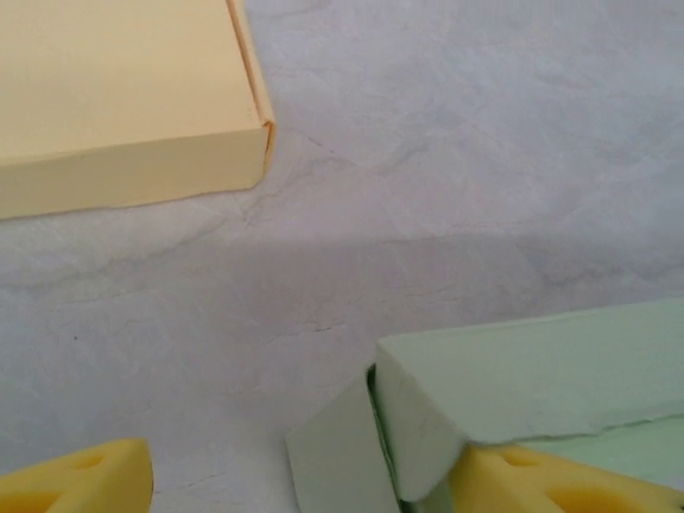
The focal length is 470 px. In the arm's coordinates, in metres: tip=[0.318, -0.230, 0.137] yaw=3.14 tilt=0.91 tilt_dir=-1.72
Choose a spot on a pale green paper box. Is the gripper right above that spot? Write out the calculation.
Pale green paper box: pixel (542, 380)
Going straight down, the gripper lands at: (246, 485)
Offset right in the picture ≈ 0.052 m
Offset up in the picture ≈ 0.016 m
Picture right, in the arm's axes = (cos(yaw), sin(yaw)) = (cos(3.14), sin(3.14)) = (-1.000, 0.002)
Picture up, in the arm's axes = (-sin(yaw), cos(yaw)) = (-0.002, -1.000)
Move = offset right · picture right + offset up · picture up = 0.052 · (-1.000, 0.002) + 0.016 · (-0.002, -1.000) = (-0.052, -0.016) m
Goal = tip + move = (0.318, -0.230) + (-0.052, -0.016) = (0.266, -0.246) m
Distance to move = √((-0.052)² + (-0.016)²) = 0.054 m
Lined up (within 0.02 m)? 0.054 ≥ 0.02, so no
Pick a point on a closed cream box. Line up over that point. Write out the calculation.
Closed cream box: pixel (90, 107)
Going straight down, the gripper lands at: (246, 485)
Offset right in the picture ≈ -0.081 m
Offset up in the picture ≈ 0.157 m
Picture right, in the arm's axes = (cos(yaw), sin(yaw)) = (cos(3.14), sin(3.14)) = (-1.000, 0.002)
Picture up, in the arm's axes = (-sin(yaw), cos(yaw)) = (-0.002, -1.000)
Move = offset right · picture right + offset up · picture up = -0.081 · (-1.000, 0.002) + 0.157 · (-0.002, -1.000) = (0.081, -0.157) m
Goal = tip + move = (0.318, -0.230) + (0.081, -0.157) = (0.399, -0.387) m
Distance to move = √(0.081² + (-0.157)²) = 0.177 m
Lined up before the move (within 0.02 m)? 0.177 ≥ 0.02, so no
